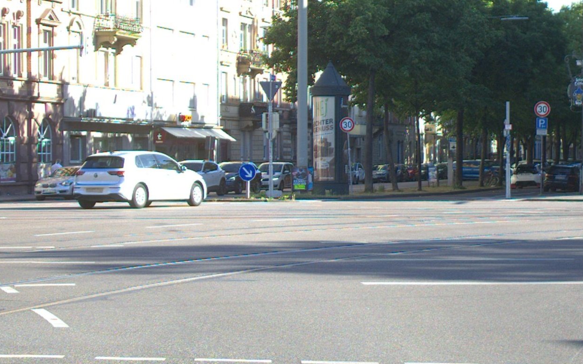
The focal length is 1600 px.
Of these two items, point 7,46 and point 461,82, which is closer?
point 7,46

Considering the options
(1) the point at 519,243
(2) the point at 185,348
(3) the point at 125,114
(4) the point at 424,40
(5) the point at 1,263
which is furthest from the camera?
(3) the point at 125,114

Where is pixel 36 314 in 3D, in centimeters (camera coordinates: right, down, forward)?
(-216, 111, 1362)

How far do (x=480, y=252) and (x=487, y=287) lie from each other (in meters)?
4.88

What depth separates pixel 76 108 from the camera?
3015 inches

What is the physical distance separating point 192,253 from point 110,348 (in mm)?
9673

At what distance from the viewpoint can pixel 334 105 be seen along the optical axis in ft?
214

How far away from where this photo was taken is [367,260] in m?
19.9

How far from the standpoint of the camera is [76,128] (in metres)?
76.5

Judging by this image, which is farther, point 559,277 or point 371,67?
point 371,67

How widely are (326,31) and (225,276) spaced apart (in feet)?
170

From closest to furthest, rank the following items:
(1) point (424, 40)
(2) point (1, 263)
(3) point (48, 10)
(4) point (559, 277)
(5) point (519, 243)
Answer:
(4) point (559, 277) → (2) point (1, 263) → (5) point (519, 243) → (1) point (424, 40) → (3) point (48, 10)

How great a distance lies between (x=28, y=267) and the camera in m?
18.9

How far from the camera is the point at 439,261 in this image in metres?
20.2

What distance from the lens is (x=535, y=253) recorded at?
21652mm

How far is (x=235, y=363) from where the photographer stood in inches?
427

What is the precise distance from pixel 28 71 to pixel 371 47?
627 inches

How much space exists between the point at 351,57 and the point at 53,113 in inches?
558

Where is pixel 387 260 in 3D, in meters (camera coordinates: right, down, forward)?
(1.21, 0.98, 20.16)

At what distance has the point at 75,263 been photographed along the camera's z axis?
1972 centimetres

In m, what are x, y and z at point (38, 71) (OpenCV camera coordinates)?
(-11.52, -4.98, 73.13)

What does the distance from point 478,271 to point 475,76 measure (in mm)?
56462

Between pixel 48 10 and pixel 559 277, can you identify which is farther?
pixel 48 10
